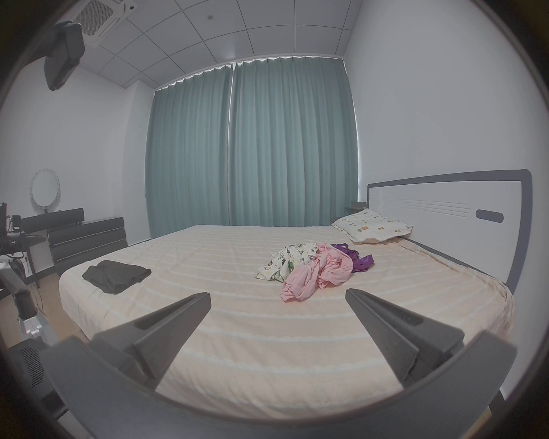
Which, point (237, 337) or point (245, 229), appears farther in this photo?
point (245, 229)

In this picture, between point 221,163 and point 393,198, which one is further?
point 221,163

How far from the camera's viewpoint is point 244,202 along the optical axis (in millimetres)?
1931

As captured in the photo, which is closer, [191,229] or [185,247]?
[185,247]

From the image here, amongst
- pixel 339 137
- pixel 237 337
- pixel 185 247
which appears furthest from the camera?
pixel 339 137

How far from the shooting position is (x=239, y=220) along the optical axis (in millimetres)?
1975

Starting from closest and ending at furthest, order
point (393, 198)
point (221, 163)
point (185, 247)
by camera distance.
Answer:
point (185, 247) < point (393, 198) < point (221, 163)

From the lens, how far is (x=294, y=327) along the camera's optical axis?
1.030 ft

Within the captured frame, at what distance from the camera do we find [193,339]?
25.3 cm

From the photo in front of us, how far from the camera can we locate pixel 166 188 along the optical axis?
80.90 inches

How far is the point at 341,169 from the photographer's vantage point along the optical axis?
5.753 ft

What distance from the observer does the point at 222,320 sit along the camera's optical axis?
329mm

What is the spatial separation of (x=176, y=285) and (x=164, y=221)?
2285mm

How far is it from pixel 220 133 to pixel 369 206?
2093mm

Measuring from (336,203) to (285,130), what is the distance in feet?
3.805

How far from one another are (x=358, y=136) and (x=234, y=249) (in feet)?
6.460

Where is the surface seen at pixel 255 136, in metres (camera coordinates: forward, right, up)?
(1.786, -0.240, 1.100)

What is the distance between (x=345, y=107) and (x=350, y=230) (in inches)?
68.06

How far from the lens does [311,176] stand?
180.2cm

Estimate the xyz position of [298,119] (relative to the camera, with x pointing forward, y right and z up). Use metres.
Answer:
(1.696, 0.324, 1.302)

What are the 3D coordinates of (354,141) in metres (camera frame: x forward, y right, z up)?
(1.661, 1.058, 1.031)

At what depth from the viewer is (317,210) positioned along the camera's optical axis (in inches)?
73.11

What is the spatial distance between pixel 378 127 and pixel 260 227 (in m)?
1.616
